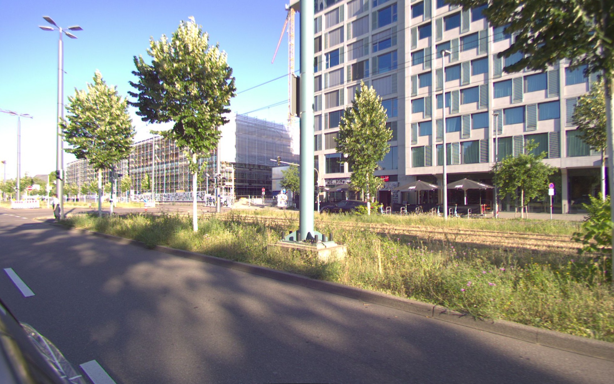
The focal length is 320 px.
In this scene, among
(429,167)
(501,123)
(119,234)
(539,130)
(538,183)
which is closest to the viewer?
(119,234)

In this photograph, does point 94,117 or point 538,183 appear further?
point 538,183

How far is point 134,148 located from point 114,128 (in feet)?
6.56

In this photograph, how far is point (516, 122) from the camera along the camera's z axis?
3153cm

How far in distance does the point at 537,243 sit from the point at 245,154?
74553 millimetres

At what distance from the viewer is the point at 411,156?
38605 mm

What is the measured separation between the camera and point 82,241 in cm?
1120

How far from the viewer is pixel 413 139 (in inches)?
1506

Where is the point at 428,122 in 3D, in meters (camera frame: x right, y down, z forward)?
(14.80, -7.76, 37.33)

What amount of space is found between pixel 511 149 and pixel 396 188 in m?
11.7

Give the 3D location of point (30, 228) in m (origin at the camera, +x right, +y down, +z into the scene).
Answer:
(-14.52, 1.93, 17.07)

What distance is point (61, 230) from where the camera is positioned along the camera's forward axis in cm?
1509

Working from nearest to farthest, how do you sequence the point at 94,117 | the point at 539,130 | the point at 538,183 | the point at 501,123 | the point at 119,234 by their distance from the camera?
the point at 119,234
the point at 94,117
the point at 538,183
the point at 539,130
the point at 501,123

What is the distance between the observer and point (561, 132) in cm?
2891

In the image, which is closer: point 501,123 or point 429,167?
point 501,123

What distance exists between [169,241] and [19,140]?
156 ft

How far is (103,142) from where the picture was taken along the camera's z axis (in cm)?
1660

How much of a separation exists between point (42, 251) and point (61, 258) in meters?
1.92

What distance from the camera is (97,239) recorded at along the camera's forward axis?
38.2 ft

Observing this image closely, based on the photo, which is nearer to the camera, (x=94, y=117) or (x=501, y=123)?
(x=94, y=117)

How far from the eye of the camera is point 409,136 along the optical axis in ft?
126

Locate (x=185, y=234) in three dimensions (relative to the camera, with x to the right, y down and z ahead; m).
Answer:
(-3.36, 1.21, 9.22)

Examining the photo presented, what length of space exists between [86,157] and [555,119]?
36868mm
